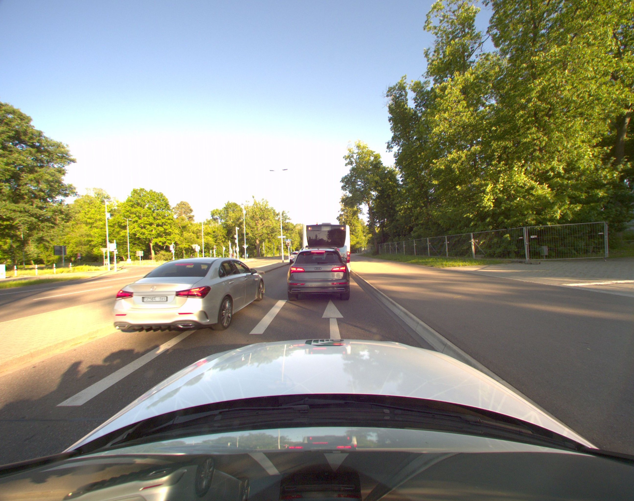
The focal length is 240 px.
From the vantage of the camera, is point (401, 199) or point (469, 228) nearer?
point (469, 228)

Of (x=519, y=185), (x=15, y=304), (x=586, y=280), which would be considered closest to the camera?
(x=586, y=280)

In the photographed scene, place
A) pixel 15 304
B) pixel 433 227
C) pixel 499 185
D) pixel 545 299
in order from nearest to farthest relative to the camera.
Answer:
pixel 545 299
pixel 15 304
pixel 499 185
pixel 433 227

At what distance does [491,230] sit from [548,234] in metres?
3.02

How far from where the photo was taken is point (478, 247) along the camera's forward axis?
57.5ft

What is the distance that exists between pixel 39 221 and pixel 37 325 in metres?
33.2

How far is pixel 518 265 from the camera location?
12.4 m

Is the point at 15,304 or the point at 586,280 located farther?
the point at 15,304

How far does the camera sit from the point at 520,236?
1588 cm

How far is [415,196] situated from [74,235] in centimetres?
9422

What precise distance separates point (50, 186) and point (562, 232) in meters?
47.6

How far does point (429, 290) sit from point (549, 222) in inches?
452

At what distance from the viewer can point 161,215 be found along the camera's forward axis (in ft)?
230

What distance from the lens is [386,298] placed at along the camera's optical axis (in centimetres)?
672

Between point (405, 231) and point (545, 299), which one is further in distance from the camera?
point (405, 231)

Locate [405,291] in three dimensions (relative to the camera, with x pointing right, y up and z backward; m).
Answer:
(2.57, -1.29, -7.26)

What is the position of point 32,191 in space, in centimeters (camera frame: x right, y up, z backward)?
(-2937, 576, -2415)

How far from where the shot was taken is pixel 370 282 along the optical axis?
31.6ft

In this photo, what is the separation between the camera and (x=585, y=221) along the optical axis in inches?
501

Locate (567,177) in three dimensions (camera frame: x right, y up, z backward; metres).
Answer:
(16.38, 4.67, -15.79)

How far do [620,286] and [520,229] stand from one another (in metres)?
10.8

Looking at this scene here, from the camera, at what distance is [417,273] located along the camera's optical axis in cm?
1167

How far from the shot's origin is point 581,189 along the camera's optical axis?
46.6ft
